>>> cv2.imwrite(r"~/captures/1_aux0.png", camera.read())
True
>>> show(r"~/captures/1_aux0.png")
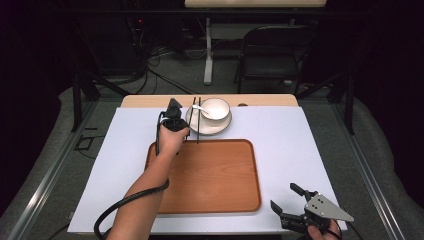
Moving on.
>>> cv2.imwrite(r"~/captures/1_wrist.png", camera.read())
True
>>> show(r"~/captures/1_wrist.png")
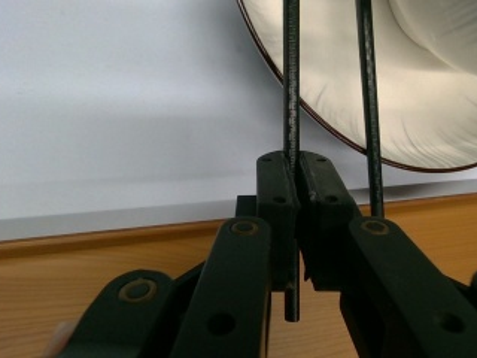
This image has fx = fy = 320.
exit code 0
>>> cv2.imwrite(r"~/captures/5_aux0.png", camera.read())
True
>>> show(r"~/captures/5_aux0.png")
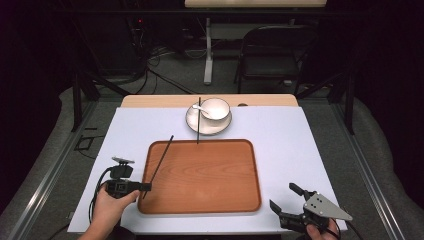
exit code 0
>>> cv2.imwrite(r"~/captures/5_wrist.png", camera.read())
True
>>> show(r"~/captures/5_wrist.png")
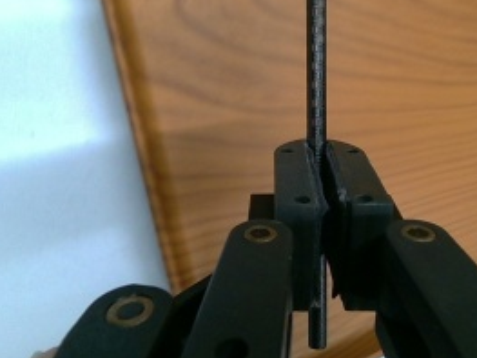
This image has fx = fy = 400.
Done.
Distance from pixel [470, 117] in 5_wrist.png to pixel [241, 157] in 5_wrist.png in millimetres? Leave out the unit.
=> 116
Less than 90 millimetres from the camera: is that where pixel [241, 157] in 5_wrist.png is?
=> No
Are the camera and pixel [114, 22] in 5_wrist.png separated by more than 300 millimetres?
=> No
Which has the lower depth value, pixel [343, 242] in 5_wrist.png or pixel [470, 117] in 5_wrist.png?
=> pixel [343, 242] in 5_wrist.png
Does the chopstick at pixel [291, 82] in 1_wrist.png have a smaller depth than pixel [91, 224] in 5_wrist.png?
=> Yes
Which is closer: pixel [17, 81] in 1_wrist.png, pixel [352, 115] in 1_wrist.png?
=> pixel [17, 81] in 1_wrist.png
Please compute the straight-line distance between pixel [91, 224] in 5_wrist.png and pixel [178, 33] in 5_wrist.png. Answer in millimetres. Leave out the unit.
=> 70
